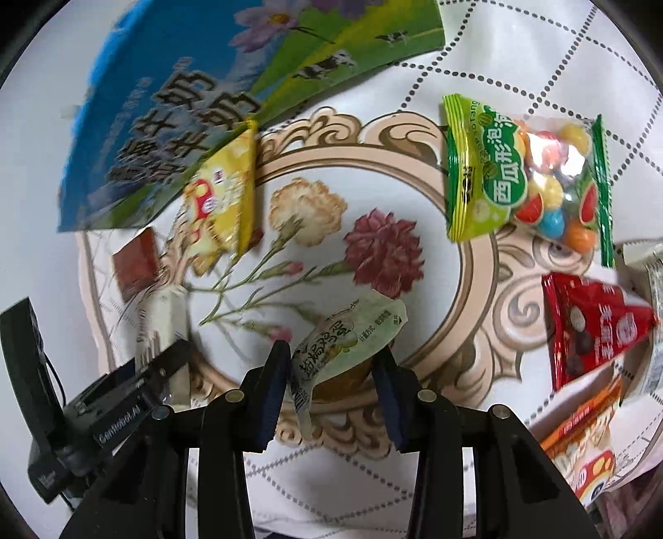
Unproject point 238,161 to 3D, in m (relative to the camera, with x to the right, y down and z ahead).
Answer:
(-0.060, -0.079, 0.151)

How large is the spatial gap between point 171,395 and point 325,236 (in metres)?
0.156

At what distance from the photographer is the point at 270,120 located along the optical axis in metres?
0.152

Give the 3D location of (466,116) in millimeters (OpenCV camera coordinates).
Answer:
(68, -81, 94)

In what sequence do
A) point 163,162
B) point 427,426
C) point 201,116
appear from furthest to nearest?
point 163,162, point 201,116, point 427,426

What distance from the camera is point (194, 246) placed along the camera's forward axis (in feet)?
0.595

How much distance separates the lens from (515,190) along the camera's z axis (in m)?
0.086

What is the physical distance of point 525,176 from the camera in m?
0.081

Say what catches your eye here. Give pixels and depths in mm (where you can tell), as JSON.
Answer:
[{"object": "pale green egg snack pouch", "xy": [348, 336], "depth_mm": 97}, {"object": "red packet", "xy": [593, 328]}, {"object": "orange packet", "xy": [580, 440]}]

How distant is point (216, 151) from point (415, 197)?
0.146 metres

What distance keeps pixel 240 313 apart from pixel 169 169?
0.128m

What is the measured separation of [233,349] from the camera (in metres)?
0.156

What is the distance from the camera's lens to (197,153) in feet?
0.509

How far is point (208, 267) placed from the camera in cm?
17.3

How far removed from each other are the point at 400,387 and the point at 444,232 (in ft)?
0.248

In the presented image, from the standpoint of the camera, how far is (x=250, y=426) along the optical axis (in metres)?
0.064

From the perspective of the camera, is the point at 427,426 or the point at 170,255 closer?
the point at 427,426

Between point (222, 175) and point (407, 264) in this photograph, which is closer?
point (407, 264)
